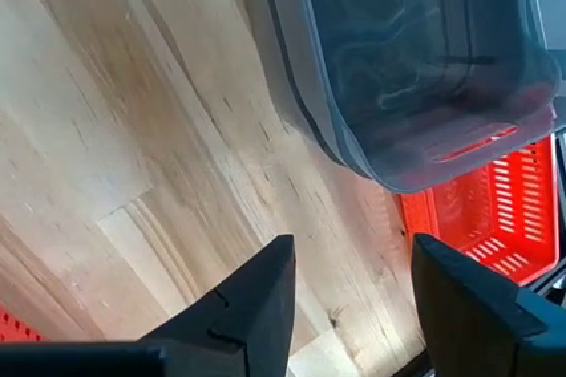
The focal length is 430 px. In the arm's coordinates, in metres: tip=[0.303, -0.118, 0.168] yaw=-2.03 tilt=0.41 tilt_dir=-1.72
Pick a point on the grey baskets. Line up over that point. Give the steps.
Grey baskets: pixel (443, 52)
Going straight down, the gripper lands at: (223, 147)
Gap right in the picture: about 0.157 m
Gap up in the picture: about 0.061 m
Picture right, in the arm's axes = (cos(yaw), sin(yaw)) = (cos(-2.03), sin(-2.03)) = (-0.443, -0.896)
Picture up, in the arm's axes = (-sin(yaw), cos(yaw)) = (0.896, -0.443)
Move = gap right * picture right + gap up * picture up = 0.157 * (-0.443, -0.896) + 0.061 * (0.896, -0.443) = (-0.015, -0.168) m
Goal = tip + move = (0.303, -0.118) + (-0.015, -0.168) = (0.288, -0.286) m
Length of the move = sqrt((-0.015)^2 + (-0.168)^2) = 0.169 m
Lined up to begin with (within 0.02 m)? 0.169 >= 0.02, so no
